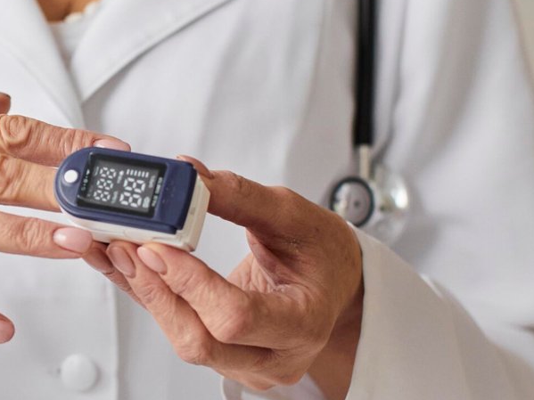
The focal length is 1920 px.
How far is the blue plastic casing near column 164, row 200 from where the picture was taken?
It's 28.7 in away.
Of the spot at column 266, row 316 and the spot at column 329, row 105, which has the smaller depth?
the spot at column 266, row 316
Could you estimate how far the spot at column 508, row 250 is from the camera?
Somewhere near 36.3 in.
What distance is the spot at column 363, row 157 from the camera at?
Depth: 35.9 in.
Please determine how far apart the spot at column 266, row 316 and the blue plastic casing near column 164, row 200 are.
The distance is about 2.4 in.
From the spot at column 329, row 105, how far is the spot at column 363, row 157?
It's about 1.3 in.
